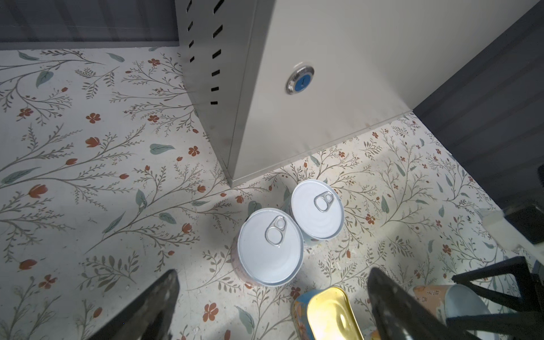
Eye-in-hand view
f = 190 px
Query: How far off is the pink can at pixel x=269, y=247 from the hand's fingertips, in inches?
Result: Around 4.5 inches, I'd say.
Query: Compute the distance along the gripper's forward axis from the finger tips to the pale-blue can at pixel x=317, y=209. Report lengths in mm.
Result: 134 millimeters ahead.
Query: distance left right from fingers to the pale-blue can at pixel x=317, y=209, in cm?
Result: 6.0 centimeters to the right or so.
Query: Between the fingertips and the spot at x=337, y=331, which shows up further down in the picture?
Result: The spot at x=337, y=331 is further down in the picture.
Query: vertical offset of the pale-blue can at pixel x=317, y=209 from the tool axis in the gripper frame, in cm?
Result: You'd move 6.3 centimeters down.
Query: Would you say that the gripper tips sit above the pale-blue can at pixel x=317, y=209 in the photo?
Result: No.
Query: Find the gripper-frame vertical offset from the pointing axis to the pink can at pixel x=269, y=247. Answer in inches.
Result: The gripper should go 2.9 inches down.
